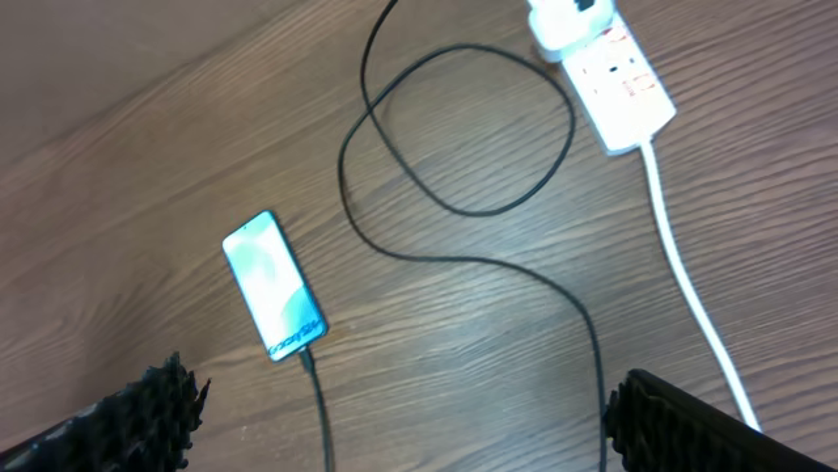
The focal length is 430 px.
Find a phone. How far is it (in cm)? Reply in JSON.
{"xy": [286, 314], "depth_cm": 46.1}
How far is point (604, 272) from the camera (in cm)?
38.8
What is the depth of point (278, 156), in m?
0.499
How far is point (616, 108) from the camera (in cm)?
37.8
